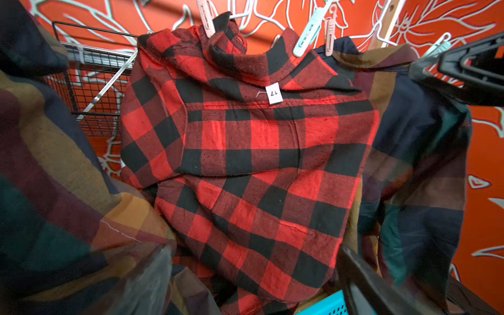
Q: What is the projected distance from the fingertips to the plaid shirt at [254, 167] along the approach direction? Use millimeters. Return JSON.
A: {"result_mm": 165}
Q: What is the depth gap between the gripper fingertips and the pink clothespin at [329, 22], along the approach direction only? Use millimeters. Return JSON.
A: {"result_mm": 313}
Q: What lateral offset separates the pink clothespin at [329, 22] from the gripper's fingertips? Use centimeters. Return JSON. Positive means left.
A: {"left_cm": -13}
